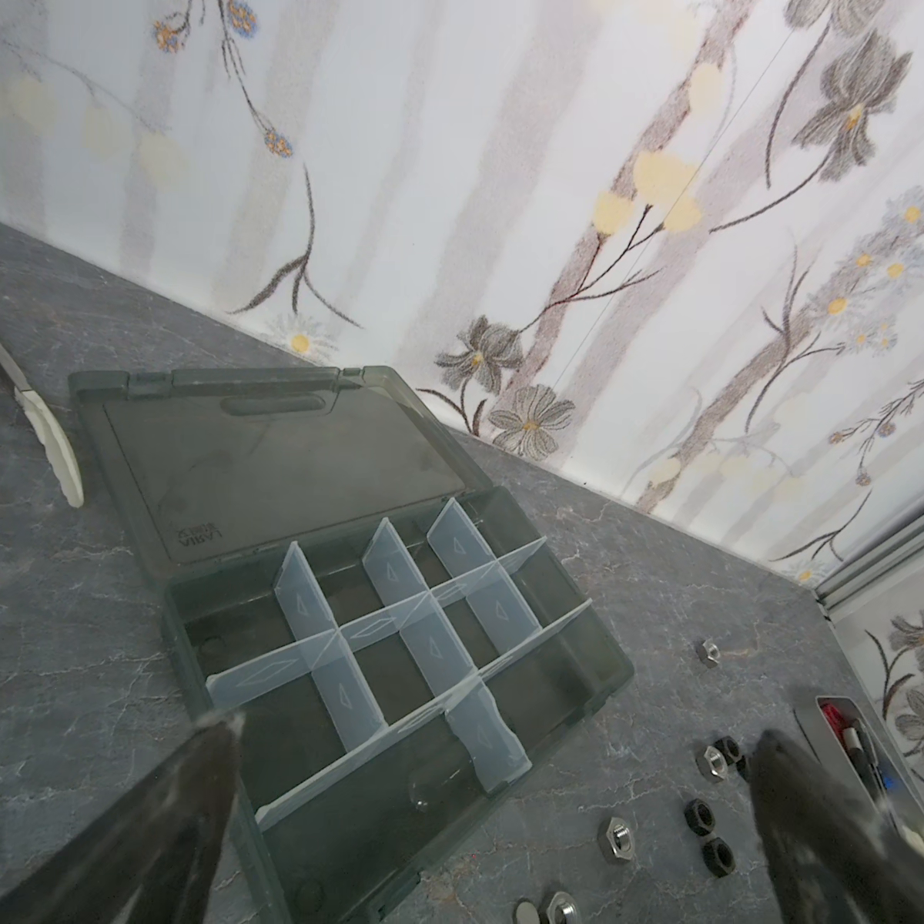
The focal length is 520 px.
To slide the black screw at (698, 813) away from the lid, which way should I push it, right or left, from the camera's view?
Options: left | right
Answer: right
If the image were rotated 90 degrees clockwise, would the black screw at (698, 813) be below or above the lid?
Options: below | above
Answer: below
